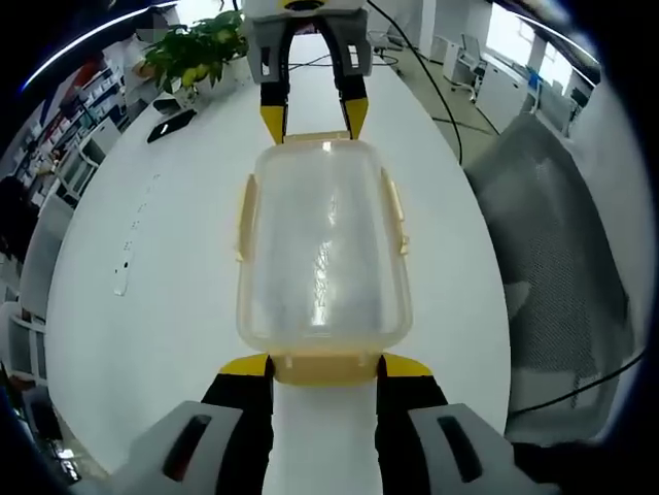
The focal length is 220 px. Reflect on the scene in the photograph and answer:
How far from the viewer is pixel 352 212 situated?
167mm

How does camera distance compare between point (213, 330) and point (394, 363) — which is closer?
point (394, 363)

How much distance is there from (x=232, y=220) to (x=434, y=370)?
309 millimetres

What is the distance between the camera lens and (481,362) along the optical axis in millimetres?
183

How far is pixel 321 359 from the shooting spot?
110mm

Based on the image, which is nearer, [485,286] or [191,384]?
[191,384]

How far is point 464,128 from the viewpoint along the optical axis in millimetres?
1800

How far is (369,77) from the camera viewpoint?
18.46 inches

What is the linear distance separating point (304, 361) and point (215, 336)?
0.515 feet

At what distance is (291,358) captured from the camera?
0.110 m

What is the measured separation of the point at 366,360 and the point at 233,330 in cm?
16.6

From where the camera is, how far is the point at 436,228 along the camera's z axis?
0.256m

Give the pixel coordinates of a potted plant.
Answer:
(197, 50)

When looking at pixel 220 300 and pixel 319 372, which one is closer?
pixel 319 372

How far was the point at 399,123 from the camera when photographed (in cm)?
35.5

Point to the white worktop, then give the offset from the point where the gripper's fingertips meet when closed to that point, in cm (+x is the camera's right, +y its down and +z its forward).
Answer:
(155, 299), offset (-23.7, 1.1, 10.8)

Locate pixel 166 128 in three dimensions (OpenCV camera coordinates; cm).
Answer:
(-47.2, -37.4, 42.8)

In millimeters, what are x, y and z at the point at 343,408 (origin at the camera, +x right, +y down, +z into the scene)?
(17, 153, 178)

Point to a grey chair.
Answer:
(556, 237)
